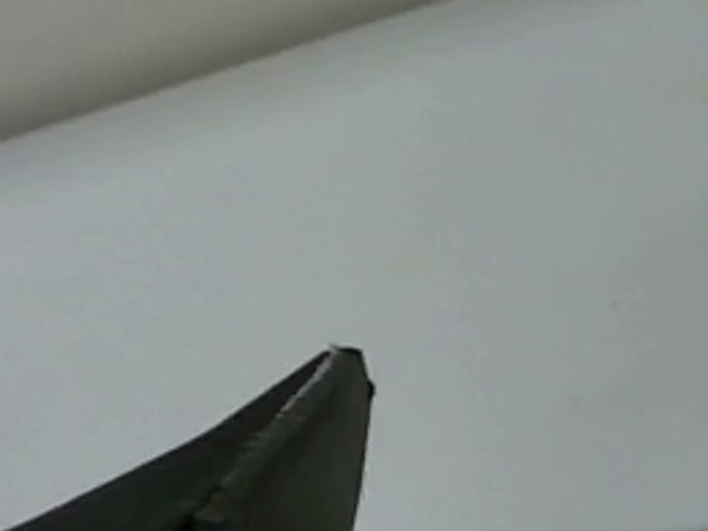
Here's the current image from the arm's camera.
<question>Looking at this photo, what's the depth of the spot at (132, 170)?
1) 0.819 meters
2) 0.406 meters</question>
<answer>2) 0.406 meters</answer>
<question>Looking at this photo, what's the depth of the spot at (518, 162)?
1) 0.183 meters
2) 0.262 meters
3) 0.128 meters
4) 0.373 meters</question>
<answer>4) 0.373 meters</answer>
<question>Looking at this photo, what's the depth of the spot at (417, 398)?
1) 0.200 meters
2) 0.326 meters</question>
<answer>2) 0.326 meters</answer>
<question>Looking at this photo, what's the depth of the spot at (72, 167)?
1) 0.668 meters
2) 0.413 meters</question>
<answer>2) 0.413 meters</answer>
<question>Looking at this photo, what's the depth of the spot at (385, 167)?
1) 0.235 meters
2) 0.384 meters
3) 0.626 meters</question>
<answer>2) 0.384 meters</answer>
